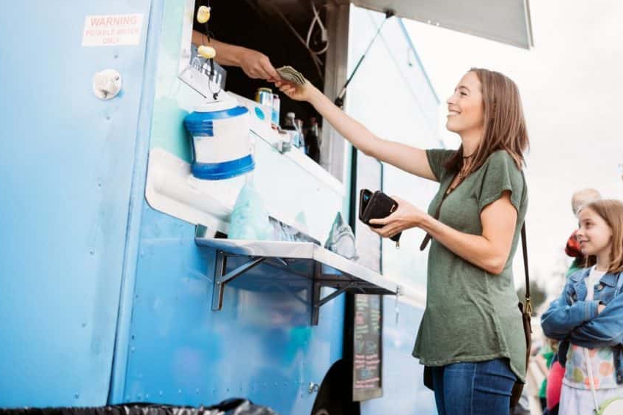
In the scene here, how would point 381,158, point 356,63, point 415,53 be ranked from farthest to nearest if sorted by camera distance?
point 415,53
point 356,63
point 381,158

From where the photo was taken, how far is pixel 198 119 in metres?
1.99

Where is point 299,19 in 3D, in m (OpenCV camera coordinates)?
(-0.07, -1.13, 4.10)

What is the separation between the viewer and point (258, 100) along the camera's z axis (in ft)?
9.35

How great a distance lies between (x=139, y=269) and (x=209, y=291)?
35 centimetres

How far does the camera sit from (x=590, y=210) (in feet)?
10.0

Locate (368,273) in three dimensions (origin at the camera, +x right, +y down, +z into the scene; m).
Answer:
(0.20, 0.23, 2.41)

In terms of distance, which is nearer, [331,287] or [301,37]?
[331,287]

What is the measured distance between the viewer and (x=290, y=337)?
267 centimetres

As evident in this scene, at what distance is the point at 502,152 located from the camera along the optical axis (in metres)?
2.26

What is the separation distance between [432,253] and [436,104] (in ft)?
13.3

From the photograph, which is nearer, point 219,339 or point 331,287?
point 219,339

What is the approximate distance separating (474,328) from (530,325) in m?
0.38

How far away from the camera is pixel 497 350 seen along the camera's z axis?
6.87 ft

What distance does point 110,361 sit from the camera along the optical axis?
5.51 ft

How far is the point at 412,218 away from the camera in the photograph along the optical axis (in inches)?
87.3

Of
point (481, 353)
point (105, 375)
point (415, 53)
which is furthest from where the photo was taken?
point (415, 53)

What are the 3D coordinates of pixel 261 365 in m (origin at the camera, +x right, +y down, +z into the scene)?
(-0.17, 0.55, 2.40)

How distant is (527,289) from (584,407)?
59 cm

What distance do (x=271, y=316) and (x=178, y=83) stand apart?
36.7 inches

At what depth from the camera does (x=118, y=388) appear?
1679 millimetres

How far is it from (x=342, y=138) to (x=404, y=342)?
161cm

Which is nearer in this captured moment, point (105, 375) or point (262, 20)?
point (105, 375)
